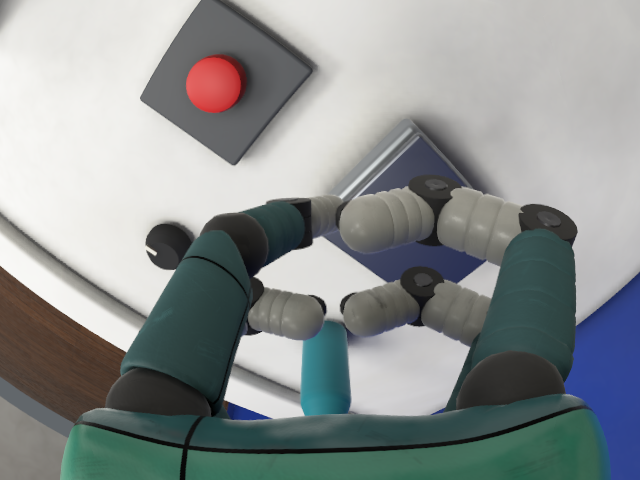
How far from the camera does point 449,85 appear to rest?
0.901 ft

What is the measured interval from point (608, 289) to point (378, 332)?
61.7 centimetres

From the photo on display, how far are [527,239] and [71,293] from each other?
54.3cm

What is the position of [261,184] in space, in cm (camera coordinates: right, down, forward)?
(-6.1, -5.8, 33.7)

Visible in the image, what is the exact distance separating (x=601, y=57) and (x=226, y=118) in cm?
41.5

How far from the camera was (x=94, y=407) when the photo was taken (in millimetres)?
2642

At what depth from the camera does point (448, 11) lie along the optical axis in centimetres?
23.3

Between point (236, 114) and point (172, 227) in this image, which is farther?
point (172, 227)

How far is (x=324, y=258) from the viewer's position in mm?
393

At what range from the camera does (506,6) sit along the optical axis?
8.77 inches

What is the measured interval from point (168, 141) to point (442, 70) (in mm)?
279

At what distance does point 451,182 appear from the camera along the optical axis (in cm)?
9.2

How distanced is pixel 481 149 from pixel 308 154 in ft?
0.597

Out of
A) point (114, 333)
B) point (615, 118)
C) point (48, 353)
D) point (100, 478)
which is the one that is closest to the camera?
point (100, 478)

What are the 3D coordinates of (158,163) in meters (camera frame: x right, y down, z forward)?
(-0.173, -0.082, 0.320)

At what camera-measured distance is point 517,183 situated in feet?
1.090

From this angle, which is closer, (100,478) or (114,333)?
(100,478)

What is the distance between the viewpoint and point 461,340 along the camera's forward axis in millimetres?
101

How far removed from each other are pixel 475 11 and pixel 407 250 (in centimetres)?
24.2

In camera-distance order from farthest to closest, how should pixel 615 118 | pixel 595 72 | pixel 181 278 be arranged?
pixel 615 118 > pixel 595 72 > pixel 181 278

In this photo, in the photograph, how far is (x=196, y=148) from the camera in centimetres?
31.2

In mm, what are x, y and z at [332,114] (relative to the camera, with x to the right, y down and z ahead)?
(12, -118, 295)

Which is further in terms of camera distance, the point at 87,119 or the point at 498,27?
the point at 87,119
